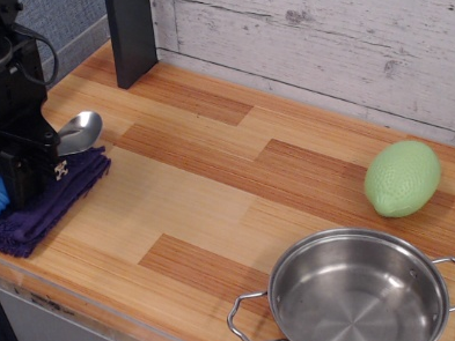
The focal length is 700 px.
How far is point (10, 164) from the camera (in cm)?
43.1
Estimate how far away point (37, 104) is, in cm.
44.3
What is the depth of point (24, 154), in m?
0.429
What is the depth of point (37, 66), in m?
0.433
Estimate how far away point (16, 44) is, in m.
0.413
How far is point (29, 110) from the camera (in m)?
0.438
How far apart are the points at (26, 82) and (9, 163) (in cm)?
5.0
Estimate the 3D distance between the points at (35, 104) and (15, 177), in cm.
4.8
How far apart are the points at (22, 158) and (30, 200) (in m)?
0.037
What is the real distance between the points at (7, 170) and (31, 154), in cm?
1.9
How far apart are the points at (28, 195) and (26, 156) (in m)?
0.031
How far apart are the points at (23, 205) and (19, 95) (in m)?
0.072
